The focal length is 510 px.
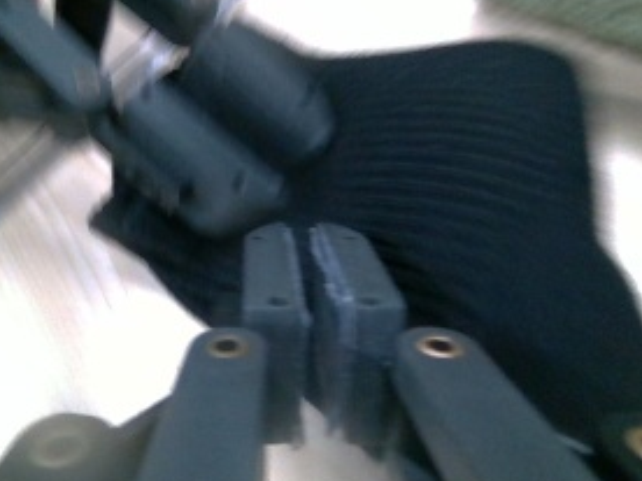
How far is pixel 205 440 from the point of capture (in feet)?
0.169

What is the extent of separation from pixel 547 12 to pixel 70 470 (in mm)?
153

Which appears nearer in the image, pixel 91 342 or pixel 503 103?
pixel 503 103

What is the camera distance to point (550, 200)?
3.58 inches

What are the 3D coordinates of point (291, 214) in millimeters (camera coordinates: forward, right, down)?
(105, -6, -5)

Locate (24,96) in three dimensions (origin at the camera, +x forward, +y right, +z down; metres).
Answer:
(0.091, -0.058, -0.028)

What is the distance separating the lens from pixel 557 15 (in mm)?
141

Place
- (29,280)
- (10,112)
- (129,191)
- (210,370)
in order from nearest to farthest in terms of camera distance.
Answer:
(210,370) < (10,112) < (129,191) < (29,280)

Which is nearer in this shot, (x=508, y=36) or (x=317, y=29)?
(x=508, y=36)

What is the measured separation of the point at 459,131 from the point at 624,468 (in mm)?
58

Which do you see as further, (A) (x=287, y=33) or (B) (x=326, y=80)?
(A) (x=287, y=33)

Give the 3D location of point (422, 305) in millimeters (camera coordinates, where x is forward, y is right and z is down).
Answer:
(87, 17, 11)

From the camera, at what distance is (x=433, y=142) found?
0.096 meters

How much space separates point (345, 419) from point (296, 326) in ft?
0.060

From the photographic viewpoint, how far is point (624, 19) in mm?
129

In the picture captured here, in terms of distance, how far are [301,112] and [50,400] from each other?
106 millimetres

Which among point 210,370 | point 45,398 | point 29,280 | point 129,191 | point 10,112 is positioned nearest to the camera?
point 210,370

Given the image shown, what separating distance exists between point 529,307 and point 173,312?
91 millimetres

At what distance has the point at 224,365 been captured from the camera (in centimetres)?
6.3

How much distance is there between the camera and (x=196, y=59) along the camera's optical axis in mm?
112

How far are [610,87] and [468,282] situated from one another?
80 mm

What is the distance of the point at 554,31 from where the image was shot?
145mm

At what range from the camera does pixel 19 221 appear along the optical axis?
0.562 ft
